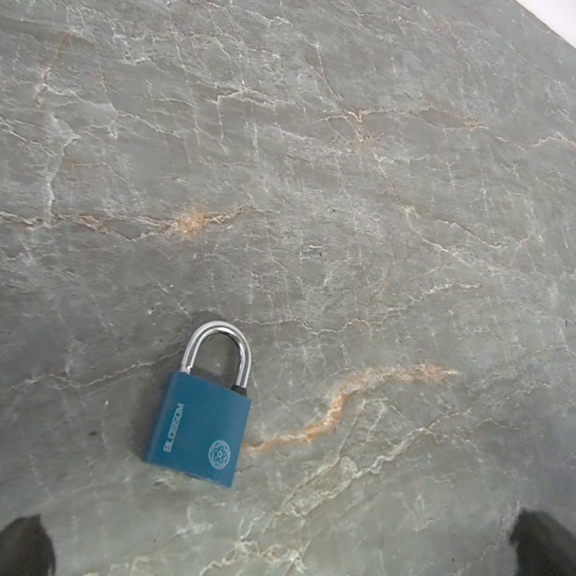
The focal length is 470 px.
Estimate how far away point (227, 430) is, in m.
0.194
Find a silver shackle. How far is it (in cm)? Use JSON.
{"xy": [218, 327], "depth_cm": 21.2}
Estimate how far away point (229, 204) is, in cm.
24.4
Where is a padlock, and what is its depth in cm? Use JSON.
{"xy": [204, 411], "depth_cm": 19.1}
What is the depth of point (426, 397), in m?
0.274
